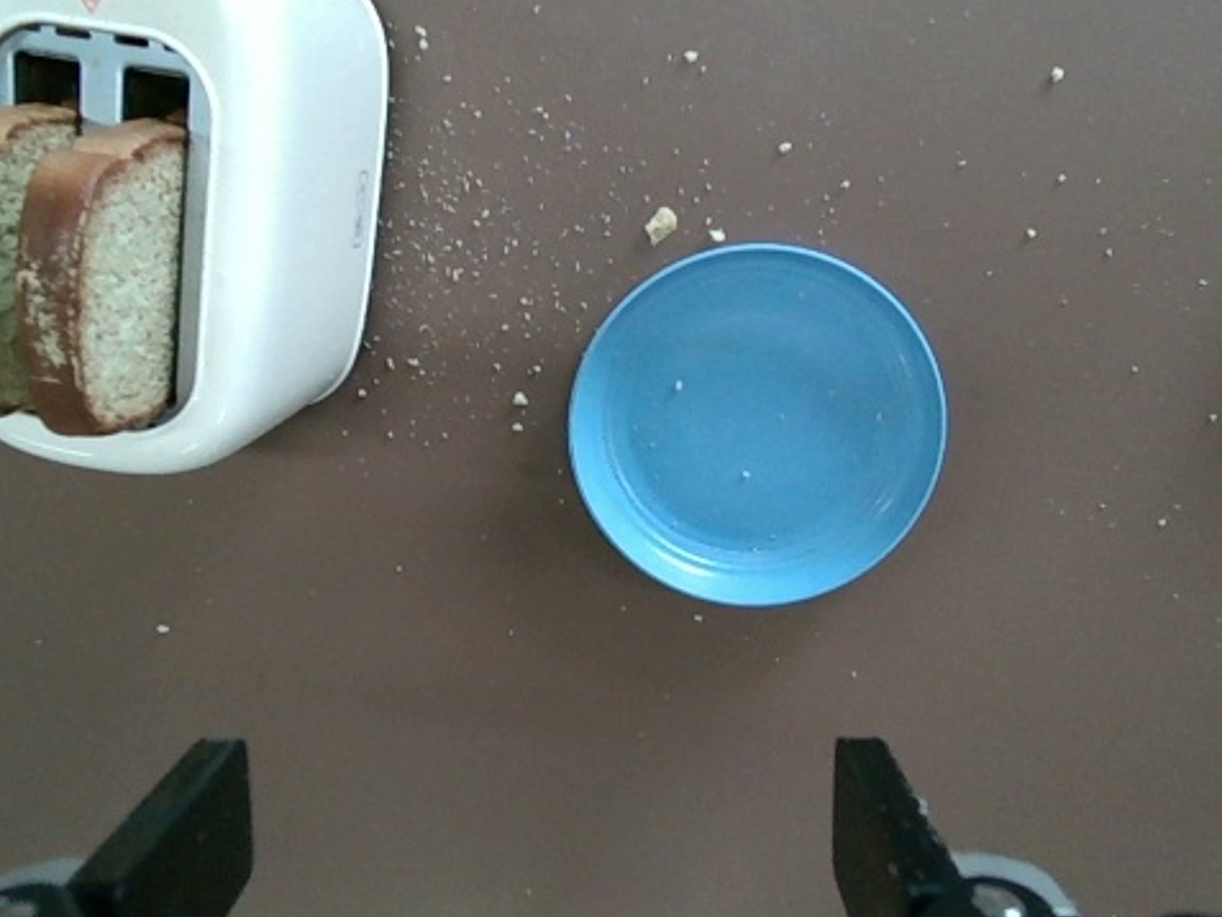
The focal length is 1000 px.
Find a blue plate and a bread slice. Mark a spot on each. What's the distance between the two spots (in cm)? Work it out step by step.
Blue plate: at (757, 398), depth ~ 53.8 cm
Bread slice: at (101, 234), depth ~ 32.0 cm
Difference in the image plane ~ 25.1 cm
Depth difference = 53.8 - 32.0 = 21.8 cm
Straight-line distance = sqrt(difference in the image plane**2 + depth difference**2) = sqrt(25.1**2 + 21.8**2) = 33.2 cm
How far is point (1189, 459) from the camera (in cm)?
54.0
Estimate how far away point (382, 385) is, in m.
0.55
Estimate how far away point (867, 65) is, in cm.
50.0
